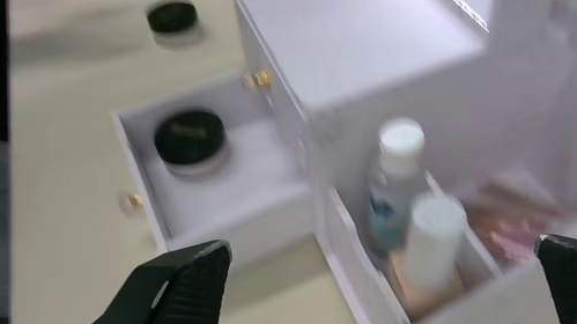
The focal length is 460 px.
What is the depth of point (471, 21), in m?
0.28
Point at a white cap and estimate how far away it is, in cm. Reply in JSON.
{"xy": [437, 228], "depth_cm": 19.1}
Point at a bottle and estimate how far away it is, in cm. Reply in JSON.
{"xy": [399, 176], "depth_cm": 23.0}
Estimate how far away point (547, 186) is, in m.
0.33
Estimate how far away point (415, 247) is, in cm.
20.3
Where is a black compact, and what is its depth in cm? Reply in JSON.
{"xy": [191, 145], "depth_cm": 32.3}
